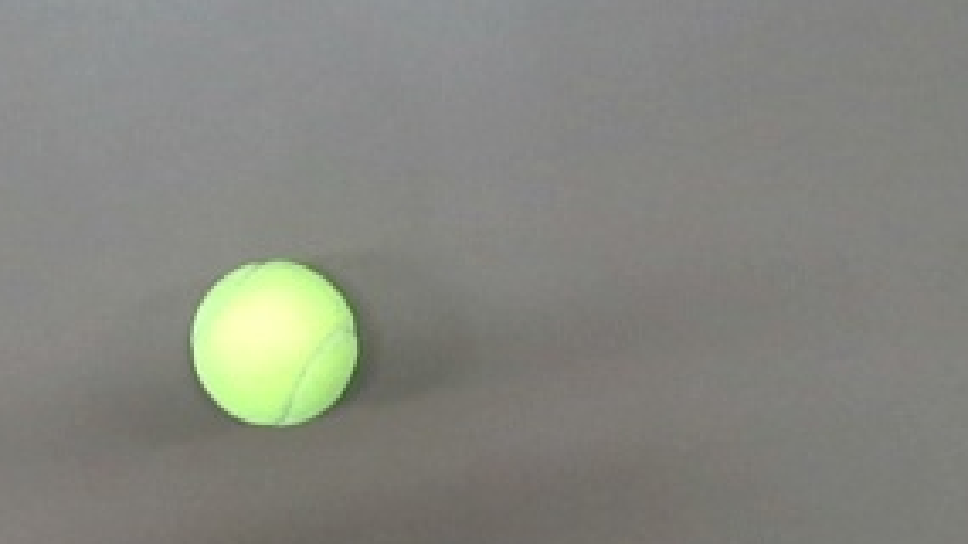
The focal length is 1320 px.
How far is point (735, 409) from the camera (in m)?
0.56
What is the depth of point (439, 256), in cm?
54.6
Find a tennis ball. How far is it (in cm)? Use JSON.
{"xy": [273, 321], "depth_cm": 50.9}
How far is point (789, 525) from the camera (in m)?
0.57
